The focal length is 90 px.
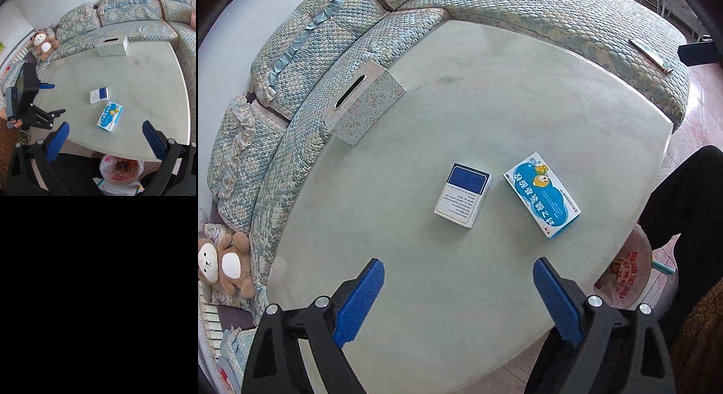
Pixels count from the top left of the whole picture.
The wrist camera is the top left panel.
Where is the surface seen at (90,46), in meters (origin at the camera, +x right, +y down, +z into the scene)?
(-0.099, -0.579, 0.940)

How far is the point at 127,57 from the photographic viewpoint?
487 mm

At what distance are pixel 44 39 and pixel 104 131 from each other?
1976 mm

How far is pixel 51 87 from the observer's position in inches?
10.92

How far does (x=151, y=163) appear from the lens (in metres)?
0.51

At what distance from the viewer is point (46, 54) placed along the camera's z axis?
148.1 centimetres

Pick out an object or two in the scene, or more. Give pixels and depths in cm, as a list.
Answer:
- teddy bear (42, 43): 136.9 cm
- quilted sofa (136, 28): 73.0 cm
- patterned tissue box (114, 47): 48.5 cm
- light-blue cartoon box (109, 116): 35.1 cm

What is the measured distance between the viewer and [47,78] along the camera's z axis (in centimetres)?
84.9

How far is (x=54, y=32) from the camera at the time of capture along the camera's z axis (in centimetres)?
157.1

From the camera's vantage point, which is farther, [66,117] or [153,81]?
[66,117]

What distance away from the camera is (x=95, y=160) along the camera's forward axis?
0.58m

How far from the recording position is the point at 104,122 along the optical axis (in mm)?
348

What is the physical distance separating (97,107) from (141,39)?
759mm

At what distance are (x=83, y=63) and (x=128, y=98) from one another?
0.45 meters

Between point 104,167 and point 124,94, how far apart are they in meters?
0.48

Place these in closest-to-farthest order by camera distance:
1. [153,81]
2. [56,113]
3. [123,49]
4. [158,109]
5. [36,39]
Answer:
[56,113], [158,109], [153,81], [123,49], [36,39]

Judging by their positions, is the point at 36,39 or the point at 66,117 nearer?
the point at 66,117

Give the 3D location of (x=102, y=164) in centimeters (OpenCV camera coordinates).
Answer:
(1.5, 41.9, 47.8)
